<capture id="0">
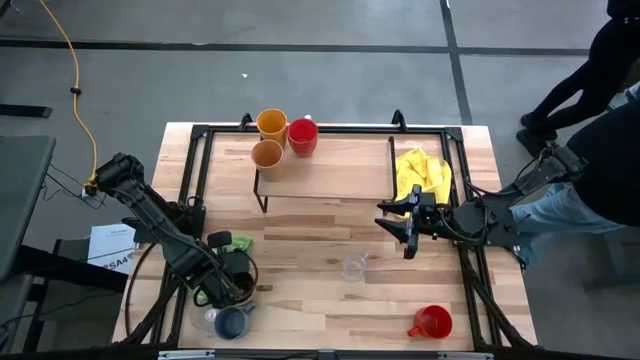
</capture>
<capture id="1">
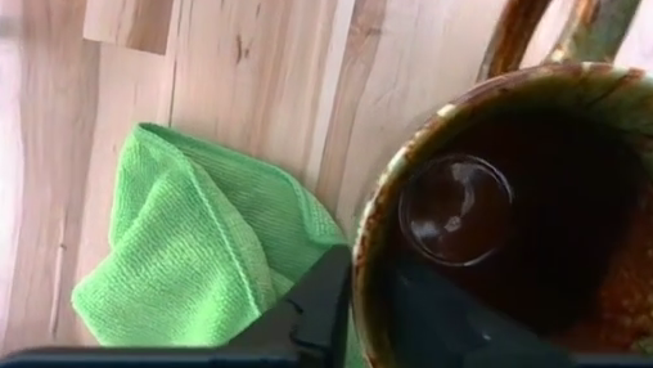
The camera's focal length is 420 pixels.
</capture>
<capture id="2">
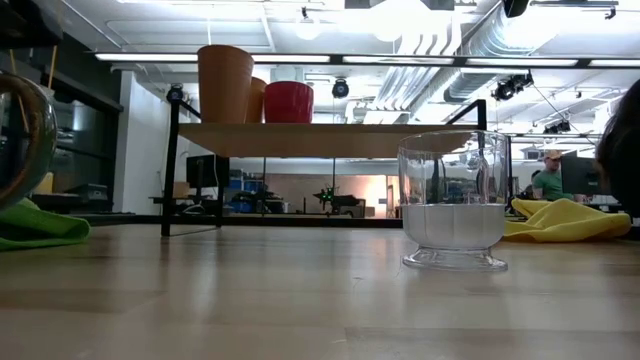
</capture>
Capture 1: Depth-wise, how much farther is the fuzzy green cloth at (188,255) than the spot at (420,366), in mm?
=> 109 millimeters
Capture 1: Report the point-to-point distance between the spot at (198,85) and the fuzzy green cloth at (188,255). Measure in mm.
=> 85 millimeters
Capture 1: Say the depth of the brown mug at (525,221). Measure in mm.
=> 151 millimeters
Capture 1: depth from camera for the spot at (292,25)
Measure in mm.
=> 203 millimeters
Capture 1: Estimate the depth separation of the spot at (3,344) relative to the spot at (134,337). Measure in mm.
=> 54 millimeters
